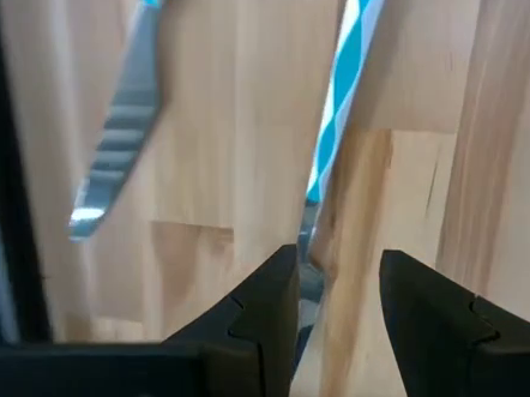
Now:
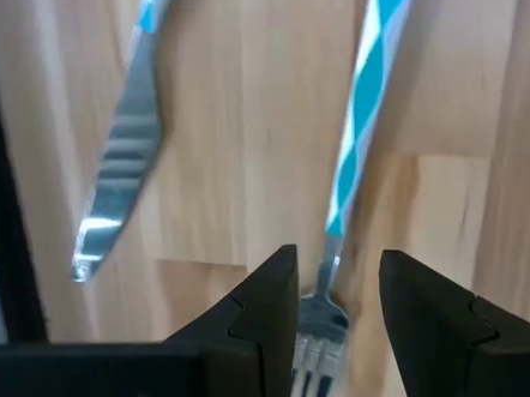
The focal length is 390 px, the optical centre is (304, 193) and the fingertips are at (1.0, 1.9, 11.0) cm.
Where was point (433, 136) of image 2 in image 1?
[405, 113]
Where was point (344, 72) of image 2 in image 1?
[327, 53]
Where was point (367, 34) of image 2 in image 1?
[347, 18]
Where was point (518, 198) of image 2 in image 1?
[480, 172]
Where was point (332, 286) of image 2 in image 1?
[311, 249]
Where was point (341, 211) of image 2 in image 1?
[321, 179]
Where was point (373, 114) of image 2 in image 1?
[351, 92]
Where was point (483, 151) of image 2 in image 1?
[450, 129]
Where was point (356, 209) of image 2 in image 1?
[335, 178]
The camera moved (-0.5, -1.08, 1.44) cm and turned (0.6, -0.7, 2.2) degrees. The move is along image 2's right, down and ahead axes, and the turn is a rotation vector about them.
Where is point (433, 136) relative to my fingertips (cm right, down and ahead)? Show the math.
Match in image 1: (405, 113)
Lens distortion: small
Corrected for the turn = (405, 113) rotated by (-0.6, 0.7, -2.2) degrees = (407, 113)
Parallax in x = 407 - 433 = -26 px
Pixels from centre = 407 - 304 = 103 px
Depth = (focal length * move right - pixels from centre * move ahead) / parallax = (390 * (-0.5) - 103 * 1.44) / (-26) = (-195 - 148.32) / (-26) = -343.32 / (-26) = 13.2 cm
Right of the camera = (x - centre x) * depth / focal length = (433 - 304) * 13.2 / 390 = 4.4 cm
Down from the camera = (y - centre y) * depth / focal length = (136 - 193) * 13.2 / 390 = -1.9 cm
Offset = (right, down, depth) - fingertips = (4.4, -1.9, 13.2) - (1.0, 1.9, 11.0) = (3.4, -3.8, 2.2) cm
Between the fingers? no
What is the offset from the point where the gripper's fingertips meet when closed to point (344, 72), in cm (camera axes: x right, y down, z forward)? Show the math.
Match in image 1: (327, 53)
Lens distortion: small
Corrected for the turn = (327, 53) rotated by (-0.6, 0.7, -2.2) degrees = (326, 57)
Parallax in x = 326 - 344 = -18 px
Pixels from centre = 326 - 304 = 22 px
Depth = (focal length * move right - pixels from centre * move ahead) / parallax = (390 * (-0.5) - 22 * 1.44) / (-18) = (-195 - 31.68) / (-18) = -226.68 / (-18) = 12.6 cm
Right of the camera = (x - centre x) * depth / focal length = (344 - 304) * 12.6 / 390 = 1.3 cm
Down from the camera = (y - centre y) * depth / focal length = (72 - 193) * 12.6 / 390 = -3.9 cm
Offset = (right, down, depth) - fingertips = (1.3, -3.9, 12.6) - (1.0, 1.9, 11.0) = (0.3, -5.8, 1.6) cm
Between the fingers? no
